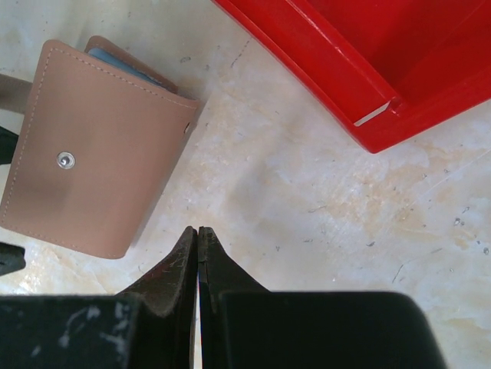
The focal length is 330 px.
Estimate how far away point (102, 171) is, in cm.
17.3
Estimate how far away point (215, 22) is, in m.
0.175
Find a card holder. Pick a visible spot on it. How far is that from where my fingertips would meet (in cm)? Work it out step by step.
Where the fingertips would meet: pixel (200, 232), depth ≈ 14.9 cm
Card holder: pixel (107, 122), depth ≈ 16.3 cm
Forward = object depth - fingertip depth = 16.3 - 14.9 = 1.4 cm
Right of the fingertips ≈ -4.6 cm
Down from the fingertips ≈ -5.2 cm
Distance = √(forward² + right² + down²) = √(1.4² + (-4.6)² + (-5.2)²) = 7.1 cm
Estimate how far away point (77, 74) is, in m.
0.153
